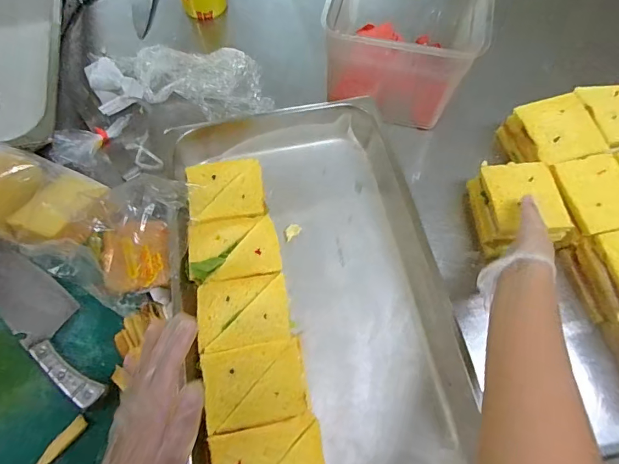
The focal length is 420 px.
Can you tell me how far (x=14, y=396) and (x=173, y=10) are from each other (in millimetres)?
726

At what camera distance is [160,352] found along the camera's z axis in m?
0.388

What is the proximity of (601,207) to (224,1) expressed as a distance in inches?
29.20

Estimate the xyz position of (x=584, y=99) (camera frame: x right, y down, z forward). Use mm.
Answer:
(407, -200, 642)

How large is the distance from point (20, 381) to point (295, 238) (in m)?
0.379

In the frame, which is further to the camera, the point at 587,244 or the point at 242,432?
the point at 587,244

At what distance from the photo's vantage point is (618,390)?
21.94 inches

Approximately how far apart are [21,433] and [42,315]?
5.13 inches

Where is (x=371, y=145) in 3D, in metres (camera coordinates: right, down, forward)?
(0.093, -0.135, 0.652)

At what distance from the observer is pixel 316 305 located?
0.576 m

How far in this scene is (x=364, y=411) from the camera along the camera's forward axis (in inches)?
20.68

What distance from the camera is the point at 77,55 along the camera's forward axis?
0.785 metres

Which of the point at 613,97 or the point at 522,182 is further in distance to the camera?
the point at 613,97

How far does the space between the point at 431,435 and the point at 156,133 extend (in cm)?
58.5

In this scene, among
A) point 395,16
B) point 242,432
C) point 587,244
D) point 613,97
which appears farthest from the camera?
point 395,16

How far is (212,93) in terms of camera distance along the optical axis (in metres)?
0.695

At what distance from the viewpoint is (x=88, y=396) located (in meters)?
0.481

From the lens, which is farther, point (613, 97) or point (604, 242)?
point (613, 97)

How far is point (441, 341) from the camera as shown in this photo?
0.535 metres

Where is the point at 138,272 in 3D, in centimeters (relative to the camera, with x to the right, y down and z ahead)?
(-21.3, 4.9, 52.1)

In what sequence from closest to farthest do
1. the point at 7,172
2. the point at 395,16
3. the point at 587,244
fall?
the point at 7,172 < the point at 587,244 < the point at 395,16

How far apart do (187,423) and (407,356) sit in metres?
0.295

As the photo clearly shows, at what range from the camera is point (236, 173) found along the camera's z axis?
0.577 m
